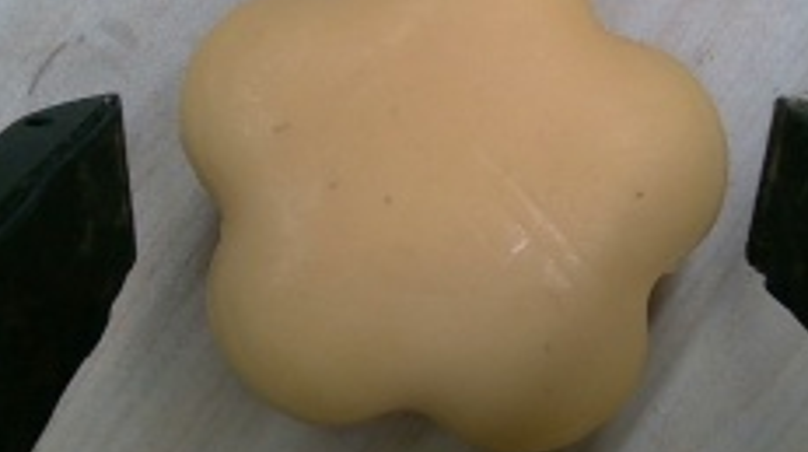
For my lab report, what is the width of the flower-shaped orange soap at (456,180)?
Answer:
5.8 centimeters
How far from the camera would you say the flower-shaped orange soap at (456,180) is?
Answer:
7.7 centimeters
